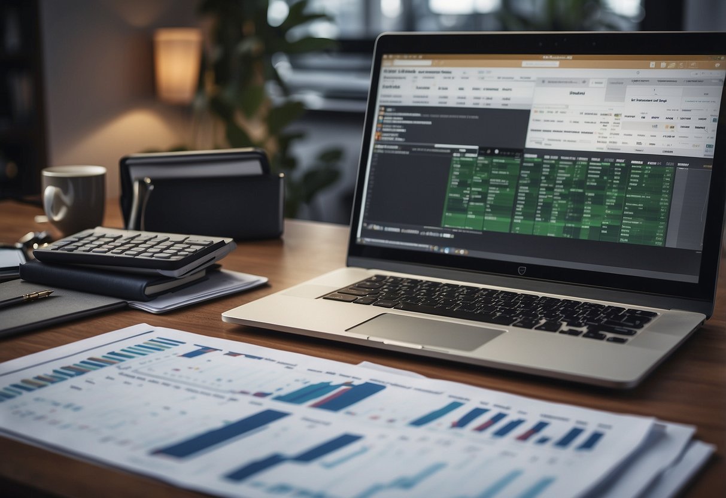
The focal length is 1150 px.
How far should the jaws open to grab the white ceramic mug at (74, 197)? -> 79 millimeters
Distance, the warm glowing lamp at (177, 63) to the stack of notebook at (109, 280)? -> 2103 millimeters
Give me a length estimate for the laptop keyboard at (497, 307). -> 284 millimeters
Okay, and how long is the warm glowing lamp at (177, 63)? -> 204 millimeters
